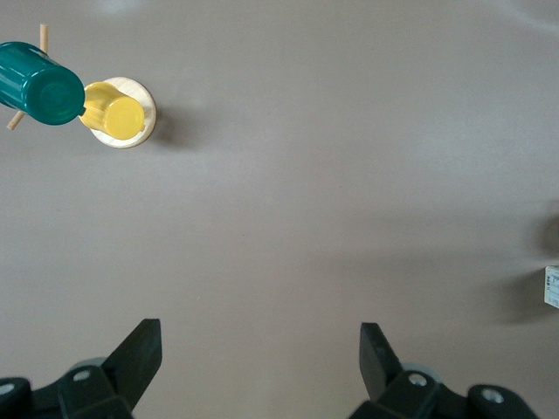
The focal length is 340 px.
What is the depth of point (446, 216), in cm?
64.2
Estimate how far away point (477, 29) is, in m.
0.61
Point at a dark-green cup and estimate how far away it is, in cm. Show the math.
Position in the image: (37, 84)
Endpoints: (25, 112), (51, 59)
Size in pixels = sqrt((51 - 25)**2 + (112 - 59)**2) = 59 px
Physical size ~ 6.4 cm
Distance from the camera = focal length * physical size / size in pixels = 340 * 6.4 / 59 = 36.9 cm
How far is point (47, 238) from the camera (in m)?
0.68
